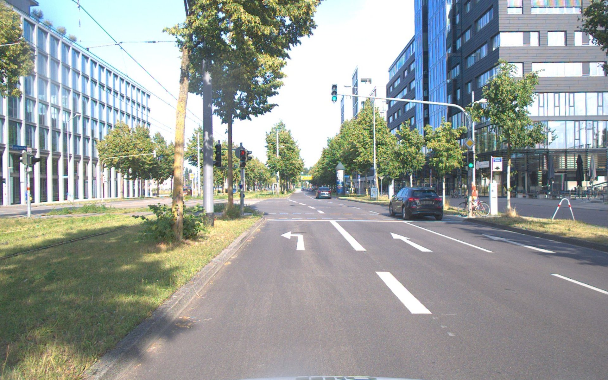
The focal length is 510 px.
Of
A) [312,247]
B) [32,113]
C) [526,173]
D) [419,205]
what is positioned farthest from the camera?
[32,113]

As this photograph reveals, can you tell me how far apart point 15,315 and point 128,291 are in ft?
4.65

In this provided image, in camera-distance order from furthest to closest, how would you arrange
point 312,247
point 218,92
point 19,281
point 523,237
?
point 218,92
point 523,237
point 312,247
point 19,281

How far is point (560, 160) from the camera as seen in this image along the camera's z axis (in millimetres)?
56678

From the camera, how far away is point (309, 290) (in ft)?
24.6

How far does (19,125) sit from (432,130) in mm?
60075

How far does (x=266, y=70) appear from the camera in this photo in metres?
19.9

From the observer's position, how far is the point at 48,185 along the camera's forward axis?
76.9 meters

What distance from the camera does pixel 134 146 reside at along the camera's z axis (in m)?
79.0

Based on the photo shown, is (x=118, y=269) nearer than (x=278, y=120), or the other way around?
(x=118, y=269)

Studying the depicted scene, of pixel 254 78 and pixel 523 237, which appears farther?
pixel 254 78

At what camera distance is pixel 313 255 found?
36.7 ft

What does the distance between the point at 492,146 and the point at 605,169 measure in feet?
128

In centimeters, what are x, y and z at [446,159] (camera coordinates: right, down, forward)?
(823, -156, 3066)

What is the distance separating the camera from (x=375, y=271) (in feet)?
29.8

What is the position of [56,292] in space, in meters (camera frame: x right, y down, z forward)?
(-3.28, 1.31, 6.64)

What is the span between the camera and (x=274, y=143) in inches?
3004

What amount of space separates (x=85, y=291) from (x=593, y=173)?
55.4 m

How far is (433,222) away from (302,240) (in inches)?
383

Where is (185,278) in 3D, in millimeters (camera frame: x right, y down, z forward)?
(-1764, 1250, 7319)

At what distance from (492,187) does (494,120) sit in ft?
23.4

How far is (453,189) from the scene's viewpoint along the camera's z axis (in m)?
62.1

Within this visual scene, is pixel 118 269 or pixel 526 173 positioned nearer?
pixel 118 269
